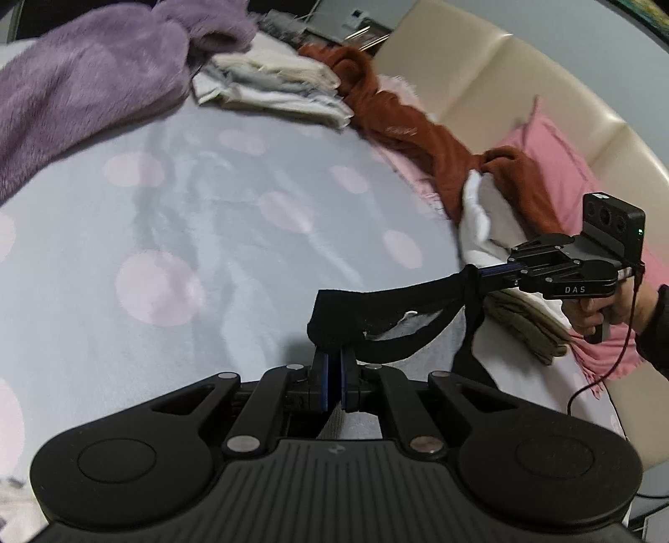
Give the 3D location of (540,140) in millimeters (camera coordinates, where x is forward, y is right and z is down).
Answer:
(616, 512, -356)

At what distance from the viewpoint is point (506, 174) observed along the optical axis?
561mm

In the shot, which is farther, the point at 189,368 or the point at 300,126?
the point at 300,126

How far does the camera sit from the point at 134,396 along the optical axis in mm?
156

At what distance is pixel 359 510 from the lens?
0.042 meters

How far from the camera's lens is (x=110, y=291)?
186mm

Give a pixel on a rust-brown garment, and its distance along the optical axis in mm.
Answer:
(418, 138), 572 mm

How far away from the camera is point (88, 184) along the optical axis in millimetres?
221

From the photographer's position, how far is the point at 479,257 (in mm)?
464

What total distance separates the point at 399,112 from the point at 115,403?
0.663 metres

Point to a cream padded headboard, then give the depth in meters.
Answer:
[523,84], 0.678 meters

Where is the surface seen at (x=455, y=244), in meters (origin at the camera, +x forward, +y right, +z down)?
(0.548, 0.214, -0.067)

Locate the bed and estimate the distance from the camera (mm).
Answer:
(209, 217), 284 mm

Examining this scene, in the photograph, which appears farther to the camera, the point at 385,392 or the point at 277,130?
the point at 277,130

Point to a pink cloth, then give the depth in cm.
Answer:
(552, 146), 60.4 cm

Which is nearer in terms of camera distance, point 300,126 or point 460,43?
point 300,126

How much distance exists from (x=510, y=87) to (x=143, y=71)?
94.2cm

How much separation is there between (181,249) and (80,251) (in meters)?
0.092

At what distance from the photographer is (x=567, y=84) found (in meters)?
0.578

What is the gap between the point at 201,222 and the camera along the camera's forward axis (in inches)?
10.85

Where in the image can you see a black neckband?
(376, 330)

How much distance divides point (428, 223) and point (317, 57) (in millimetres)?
444
